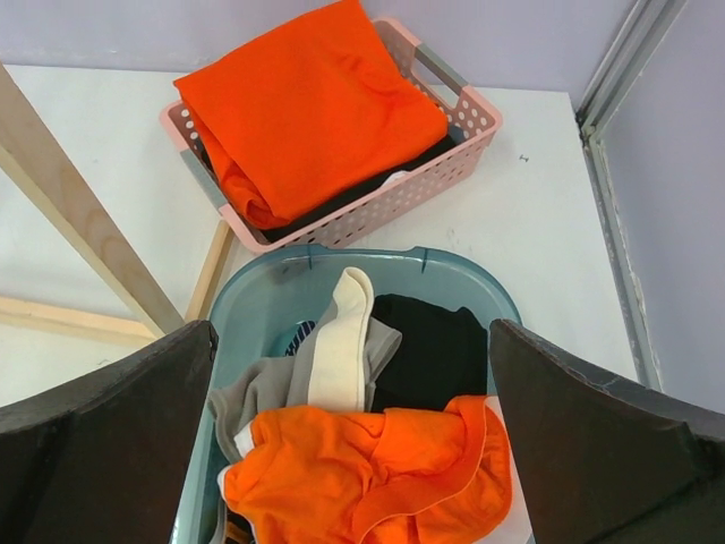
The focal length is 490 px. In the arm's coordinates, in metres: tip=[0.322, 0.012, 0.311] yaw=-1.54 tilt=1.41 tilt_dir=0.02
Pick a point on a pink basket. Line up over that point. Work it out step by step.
Pink basket: at (394, 198)
Where the gripper would land: (343, 449)
Gap right in the image: about 0.050 m
Gap up in the image: about 0.245 m
Image right, in the arm's axes = (cos(yaw), sin(yaw)) = (cos(-1.54), sin(-1.54)) = (0.031, -1.000)
Image up, in the arm's axes = (-sin(yaw), cos(yaw)) = (1.000, 0.031)
Move = gap right * image right + gap up * image up = 0.050 * (0.031, -1.000) + 0.245 * (1.000, 0.031) = (0.247, -0.042) m
Target = tip + move = (0.322, 0.012) + (0.247, -0.042) = (0.569, -0.030) m
Length of the move = sqrt(0.247^2 + (-0.042)^2) = 0.251 m
Lined up before the move (within 0.02 m)? 0.251 >= 0.02, so no
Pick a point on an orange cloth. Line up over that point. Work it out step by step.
Orange cloth: at (312, 116)
Where the gripper would land: (343, 449)
Gap right in the image: about -0.032 m
Gap up in the image: about 0.312 m
Image right, in the arm's axes = (cos(yaw), sin(yaw)) = (cos(-1.54), sin(-1.54)) = (0.031, -1.000)
Image up, in the arm's axes = (-sin(yaw), cos(yaw)) = (1.000, 0.031)
Move = gap right * image right + gap up * image up = -0.032 * (0.031, -1.000) + 0.312 * (1.000, 0.031) = (0.311, 0.042) m
Target = tip + move = (0.322, 0.012) + (0.311, 0.042) = (0.633, 0.054) m
Length of the move = sqrt(0.311^2 + 0.042^2) = 0.314 m
Lined up before the move (within 0.02 m)? 0.314 >= 0.02, so no
